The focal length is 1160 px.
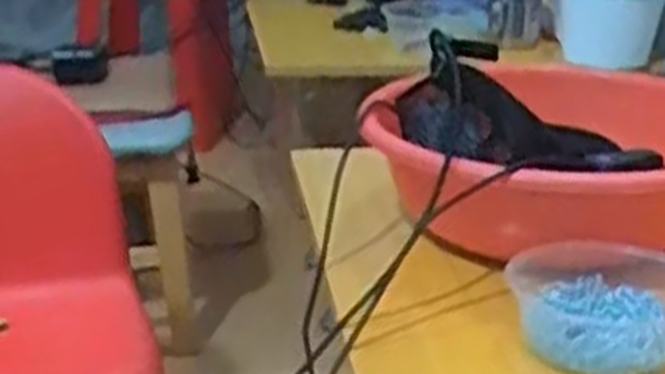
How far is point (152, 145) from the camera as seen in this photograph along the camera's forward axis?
1763mm

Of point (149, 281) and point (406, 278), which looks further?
point (149, 281)

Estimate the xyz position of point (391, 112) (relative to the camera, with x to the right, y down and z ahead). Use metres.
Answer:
(0.053, -0.067, 1.050)

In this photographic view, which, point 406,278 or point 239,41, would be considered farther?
point 239,41

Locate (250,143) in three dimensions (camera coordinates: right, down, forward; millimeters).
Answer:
(-194, -102, 2756)

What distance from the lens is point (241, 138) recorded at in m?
2.76

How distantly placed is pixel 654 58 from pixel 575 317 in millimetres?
949

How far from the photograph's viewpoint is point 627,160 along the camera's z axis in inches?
38.02

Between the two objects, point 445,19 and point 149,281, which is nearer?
point 445,19

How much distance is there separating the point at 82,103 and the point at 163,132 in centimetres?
15.0

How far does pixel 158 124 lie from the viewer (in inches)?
70.51

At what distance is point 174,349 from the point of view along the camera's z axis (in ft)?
6.42

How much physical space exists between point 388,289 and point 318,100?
4.598 ft

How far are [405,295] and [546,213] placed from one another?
0.448ft

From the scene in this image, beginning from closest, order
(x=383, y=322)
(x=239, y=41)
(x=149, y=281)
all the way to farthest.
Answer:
(x=383, y=322) < (x=149, y=281) < (x=239, y=41)

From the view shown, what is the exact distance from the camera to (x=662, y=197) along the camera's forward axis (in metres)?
0.97

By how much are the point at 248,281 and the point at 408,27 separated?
21.45 inches

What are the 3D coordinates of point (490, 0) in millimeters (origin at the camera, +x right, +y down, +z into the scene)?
(230, -270, 1697)

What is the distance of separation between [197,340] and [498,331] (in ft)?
3.70

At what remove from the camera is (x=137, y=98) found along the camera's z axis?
68.90 inches

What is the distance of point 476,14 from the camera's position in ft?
5.63

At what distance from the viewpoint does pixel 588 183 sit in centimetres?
94.5

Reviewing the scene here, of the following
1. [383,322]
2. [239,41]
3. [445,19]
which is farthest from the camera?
[239,41]
